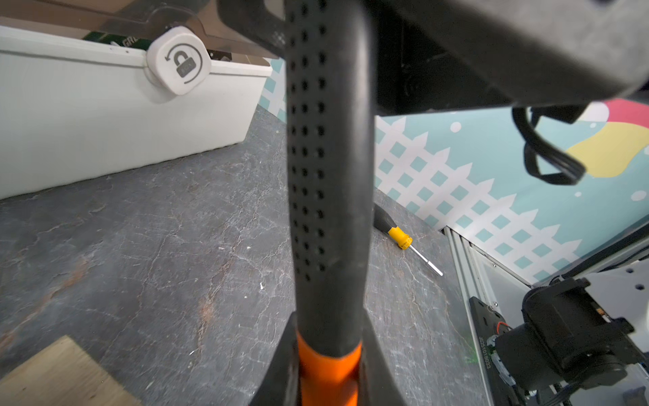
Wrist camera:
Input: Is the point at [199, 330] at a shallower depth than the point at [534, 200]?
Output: Yes.
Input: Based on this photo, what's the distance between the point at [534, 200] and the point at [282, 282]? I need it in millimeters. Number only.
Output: 583
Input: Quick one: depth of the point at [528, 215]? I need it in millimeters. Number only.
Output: 527
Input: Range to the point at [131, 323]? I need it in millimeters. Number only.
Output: 173
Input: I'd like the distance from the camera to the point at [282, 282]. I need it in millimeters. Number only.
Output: 259
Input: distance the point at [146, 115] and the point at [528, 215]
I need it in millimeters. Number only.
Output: 724
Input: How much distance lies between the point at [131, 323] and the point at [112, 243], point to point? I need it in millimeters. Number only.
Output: 74
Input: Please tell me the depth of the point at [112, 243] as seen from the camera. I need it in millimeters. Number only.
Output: 204
